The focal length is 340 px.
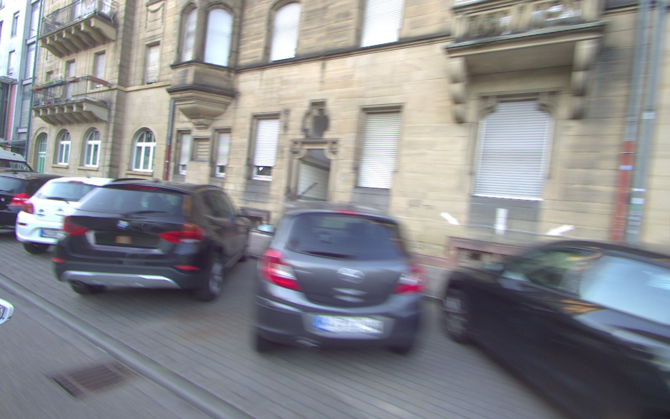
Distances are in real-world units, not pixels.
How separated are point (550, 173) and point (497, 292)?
502 cm

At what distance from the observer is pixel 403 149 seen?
879 centimetres

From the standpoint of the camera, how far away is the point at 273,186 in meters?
11.1

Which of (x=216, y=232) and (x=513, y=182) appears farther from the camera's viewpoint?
(x=513, y=182)

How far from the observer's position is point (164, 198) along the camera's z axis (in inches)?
164

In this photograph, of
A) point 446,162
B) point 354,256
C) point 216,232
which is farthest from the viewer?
point 446,162

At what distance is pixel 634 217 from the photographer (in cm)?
639

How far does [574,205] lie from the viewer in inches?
270

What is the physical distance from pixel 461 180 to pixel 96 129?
17436 mm

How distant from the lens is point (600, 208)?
6669mm

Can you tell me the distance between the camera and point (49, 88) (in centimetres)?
1742

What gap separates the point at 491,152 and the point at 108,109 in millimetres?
16832

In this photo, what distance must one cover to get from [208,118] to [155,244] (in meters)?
9.99

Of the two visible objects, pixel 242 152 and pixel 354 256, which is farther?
pixel 242 152

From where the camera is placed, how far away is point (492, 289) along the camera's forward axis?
3.44 m

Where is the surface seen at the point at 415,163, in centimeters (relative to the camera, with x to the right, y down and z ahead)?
(197, -132, 864)

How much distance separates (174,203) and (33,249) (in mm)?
4262

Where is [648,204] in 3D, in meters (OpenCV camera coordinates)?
(5.68, -0.25, 6.28)

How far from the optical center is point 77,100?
58.7 feet

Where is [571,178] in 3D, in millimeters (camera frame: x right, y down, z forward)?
(4725, -782, 6913)

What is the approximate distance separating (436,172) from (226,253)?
17.5 ft

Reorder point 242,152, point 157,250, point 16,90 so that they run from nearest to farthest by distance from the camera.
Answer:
1. point 157,250
2. point 242,152
3. point 16,90

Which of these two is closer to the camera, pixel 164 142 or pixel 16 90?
pixel 164 142
